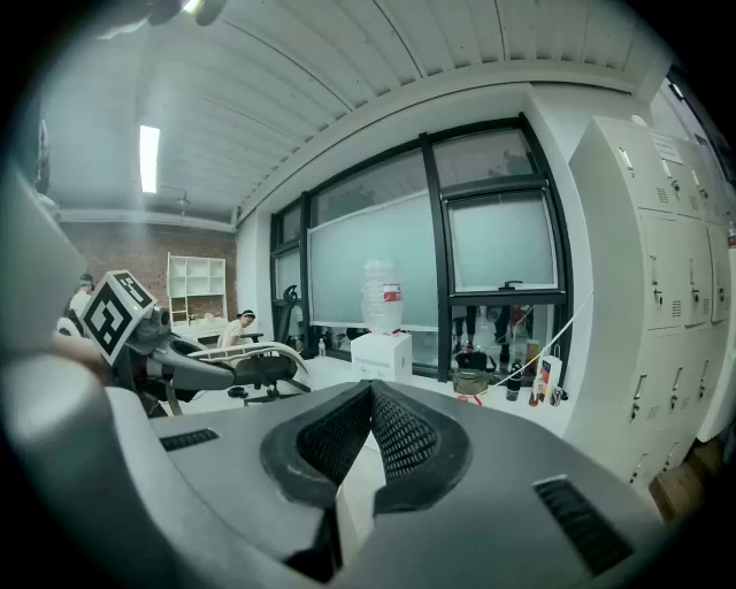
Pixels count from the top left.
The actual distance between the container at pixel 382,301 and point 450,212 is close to 1.0 m.
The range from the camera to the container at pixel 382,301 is 1.0 m.
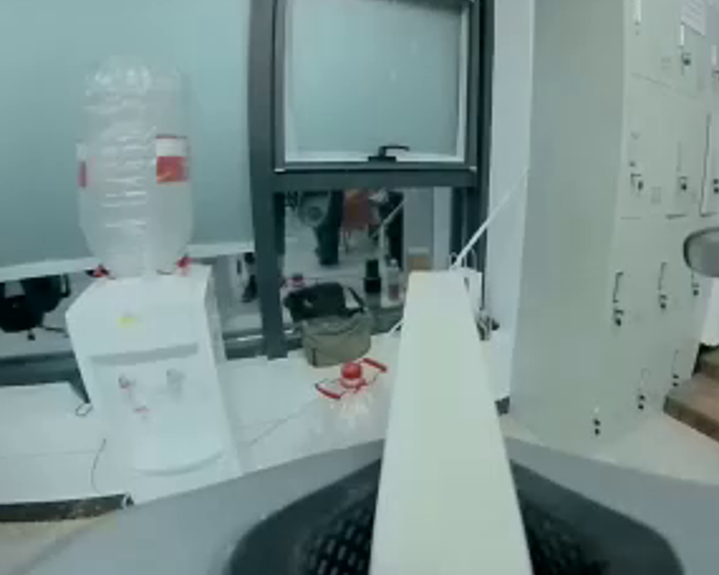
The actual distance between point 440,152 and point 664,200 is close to 0.9 m.
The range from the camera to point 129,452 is 0.9 m.
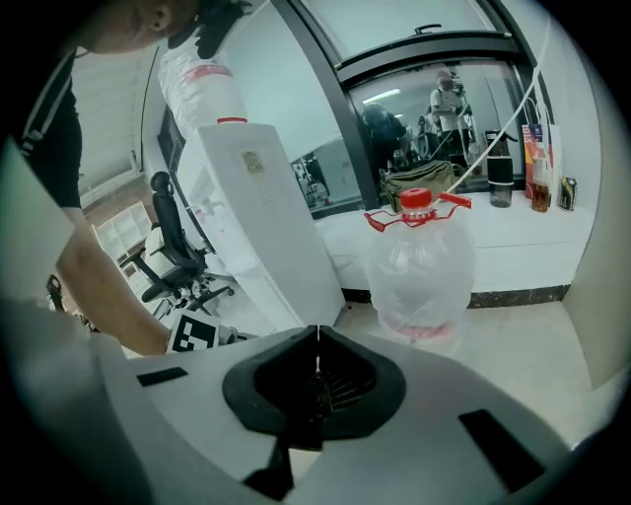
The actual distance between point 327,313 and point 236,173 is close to 0.6 m.
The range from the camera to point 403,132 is 0.6 m.
